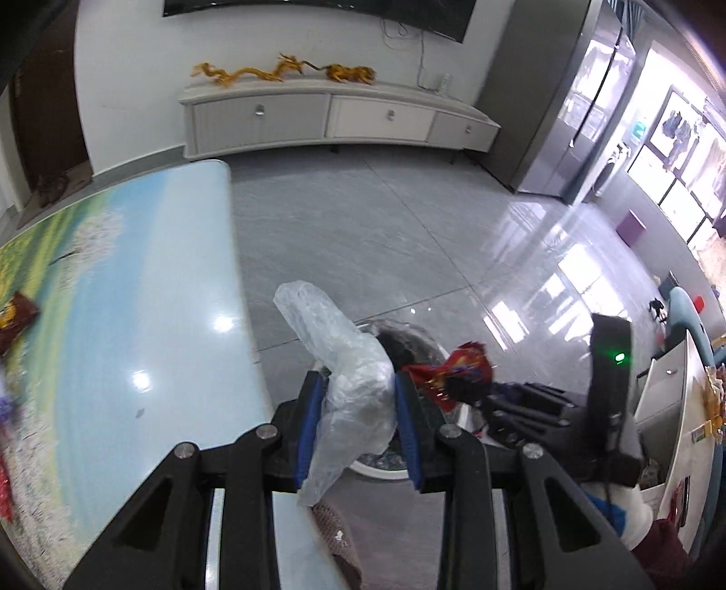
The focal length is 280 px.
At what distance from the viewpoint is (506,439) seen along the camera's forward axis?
14.0 centimetres

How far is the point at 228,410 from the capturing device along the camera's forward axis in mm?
158

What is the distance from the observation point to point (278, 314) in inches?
28.84

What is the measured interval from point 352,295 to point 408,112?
1.048m

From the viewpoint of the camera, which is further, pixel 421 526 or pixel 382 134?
pixel 382 134

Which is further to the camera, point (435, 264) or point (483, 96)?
point (483, 96)

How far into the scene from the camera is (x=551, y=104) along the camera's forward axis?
1.024m

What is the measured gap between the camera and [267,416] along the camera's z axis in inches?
6.38

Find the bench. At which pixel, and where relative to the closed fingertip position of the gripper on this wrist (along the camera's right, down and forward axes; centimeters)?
[150,291], offset (-17.9, -4.8, 6.0)

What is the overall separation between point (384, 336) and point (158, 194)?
38.1 cm

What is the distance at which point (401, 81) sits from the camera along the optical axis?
4.038 ft

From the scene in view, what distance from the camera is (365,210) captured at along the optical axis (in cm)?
107.1

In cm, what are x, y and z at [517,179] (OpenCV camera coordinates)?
(105.4, -84.0, 150.4)

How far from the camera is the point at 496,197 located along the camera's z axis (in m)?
1.469

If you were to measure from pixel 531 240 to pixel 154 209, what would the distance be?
1590mm

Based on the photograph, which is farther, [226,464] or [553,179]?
[553,179]

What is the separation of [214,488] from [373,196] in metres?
1.211

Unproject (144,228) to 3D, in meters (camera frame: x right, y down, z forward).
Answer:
(-0.231, -0.083, 0.225)
